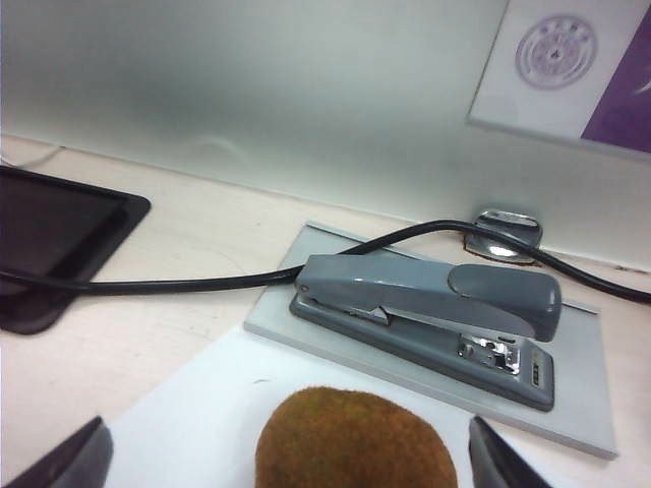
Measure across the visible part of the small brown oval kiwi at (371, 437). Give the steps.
Real size ≈ 6.2 cm
Endpoints: (259, 437), (439, 437)
Apparent size = 439 - 259 = 180 px
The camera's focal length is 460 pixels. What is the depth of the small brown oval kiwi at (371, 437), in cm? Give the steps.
Distance = focal length × real size / apparent size = 460 × 6.2 / 180 = 15.8 cm
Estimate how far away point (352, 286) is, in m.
0.220
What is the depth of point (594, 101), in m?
0.235
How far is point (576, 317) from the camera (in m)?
0.264
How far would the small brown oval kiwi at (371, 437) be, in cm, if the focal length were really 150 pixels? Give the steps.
Distance = focal length × real size / apparent size = 150 × 6.2 / 180 = 5.2 cm
